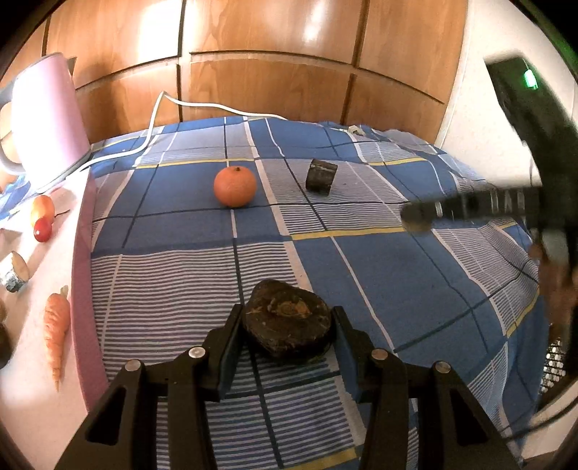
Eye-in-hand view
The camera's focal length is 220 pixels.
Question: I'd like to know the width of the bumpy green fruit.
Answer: No bumpy green fruit in view, so I can't say.

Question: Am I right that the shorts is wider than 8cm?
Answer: I can't tell, because I don't see any shorts.

